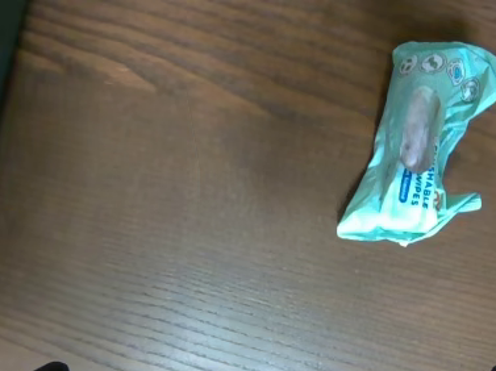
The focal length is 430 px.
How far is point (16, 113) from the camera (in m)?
0.27
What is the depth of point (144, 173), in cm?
26.9
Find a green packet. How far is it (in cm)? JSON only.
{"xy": [450, 78], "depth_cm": 22.3}
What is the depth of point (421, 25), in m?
0.26
